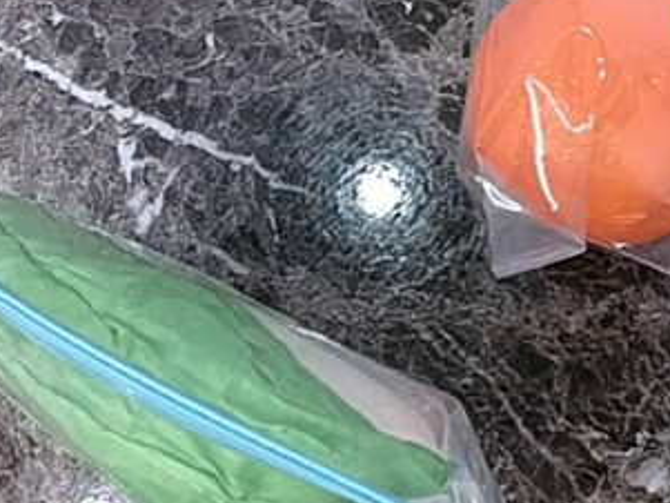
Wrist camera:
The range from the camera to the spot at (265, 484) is 11.6 cm.
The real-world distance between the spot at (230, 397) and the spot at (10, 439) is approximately 19.4 cm.
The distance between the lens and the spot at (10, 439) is 27.4 cm.
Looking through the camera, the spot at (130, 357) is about 12.8 cm away.
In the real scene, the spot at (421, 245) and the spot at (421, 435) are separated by 12.4 cm, point to point.
